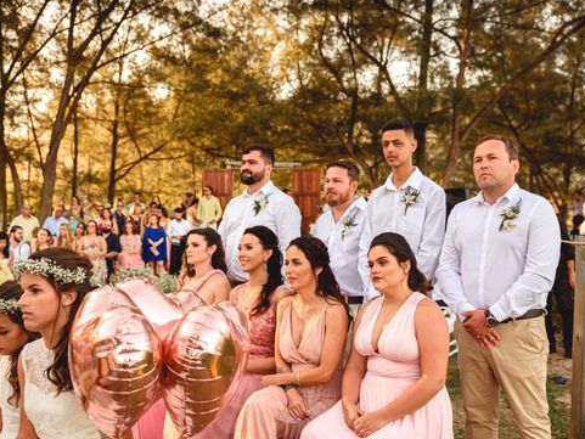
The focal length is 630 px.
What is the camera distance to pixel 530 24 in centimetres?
1280

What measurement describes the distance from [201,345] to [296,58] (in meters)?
13.7

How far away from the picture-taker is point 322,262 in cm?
375

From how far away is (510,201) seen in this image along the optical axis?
3.58 meters

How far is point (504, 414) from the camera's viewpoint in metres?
5.32

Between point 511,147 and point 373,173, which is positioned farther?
point 373,173

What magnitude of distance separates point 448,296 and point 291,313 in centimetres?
94

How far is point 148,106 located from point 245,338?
23523mm

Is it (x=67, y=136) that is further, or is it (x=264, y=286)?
(x=67, y=136)

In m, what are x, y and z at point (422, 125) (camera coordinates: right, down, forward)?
(2.52, -1.81, 12.39)

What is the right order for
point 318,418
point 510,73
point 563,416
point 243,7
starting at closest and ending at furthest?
1. point 318,418
2. point 563,416
3. point 510,73
4. point 243,7

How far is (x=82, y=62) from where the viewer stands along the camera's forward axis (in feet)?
55.4

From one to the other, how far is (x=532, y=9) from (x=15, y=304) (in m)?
12.7

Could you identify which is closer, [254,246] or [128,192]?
[254,246]

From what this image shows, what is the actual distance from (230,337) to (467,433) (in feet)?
7.93

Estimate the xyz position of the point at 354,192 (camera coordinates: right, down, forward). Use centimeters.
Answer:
(45, -19, 457)

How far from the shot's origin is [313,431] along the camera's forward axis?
3.14 meters

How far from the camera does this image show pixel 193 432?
75.6 inches

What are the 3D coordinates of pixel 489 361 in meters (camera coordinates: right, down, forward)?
(1.11, 0.80, 3.56)

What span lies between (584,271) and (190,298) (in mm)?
2536

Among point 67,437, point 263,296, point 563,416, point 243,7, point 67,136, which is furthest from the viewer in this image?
point 67,136

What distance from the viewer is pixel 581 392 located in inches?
151

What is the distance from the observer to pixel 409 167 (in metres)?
4.15
